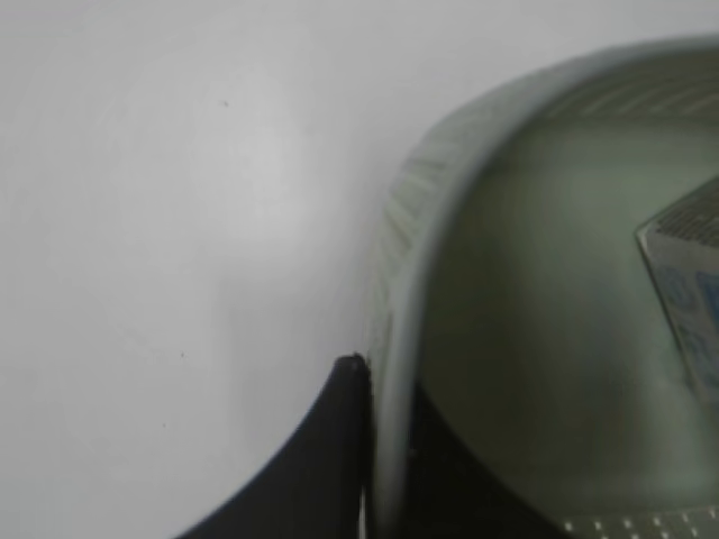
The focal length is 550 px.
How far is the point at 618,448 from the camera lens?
7.76 inches

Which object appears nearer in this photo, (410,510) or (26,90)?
(410,510)

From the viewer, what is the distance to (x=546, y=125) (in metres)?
0.18

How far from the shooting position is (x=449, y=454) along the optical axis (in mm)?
81

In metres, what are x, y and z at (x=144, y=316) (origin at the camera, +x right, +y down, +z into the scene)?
(-0.082, 0.023, 0.209)

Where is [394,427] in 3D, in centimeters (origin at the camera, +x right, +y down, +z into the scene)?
(0.5, 2.8, 8.9)

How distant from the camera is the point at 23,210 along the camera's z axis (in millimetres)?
202

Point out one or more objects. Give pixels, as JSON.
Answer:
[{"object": "milk", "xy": [691, 286]}]

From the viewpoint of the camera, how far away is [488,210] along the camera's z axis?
18.5cm

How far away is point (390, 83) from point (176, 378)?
137 mm

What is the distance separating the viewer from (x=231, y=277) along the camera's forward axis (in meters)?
0.21

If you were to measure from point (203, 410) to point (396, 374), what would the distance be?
0.430 feet

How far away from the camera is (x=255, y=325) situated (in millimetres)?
210

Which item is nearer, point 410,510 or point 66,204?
point 410,510

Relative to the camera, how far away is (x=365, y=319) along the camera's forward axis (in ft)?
0.69

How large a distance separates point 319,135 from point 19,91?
0.350 feet

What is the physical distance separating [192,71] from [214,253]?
6.6cm
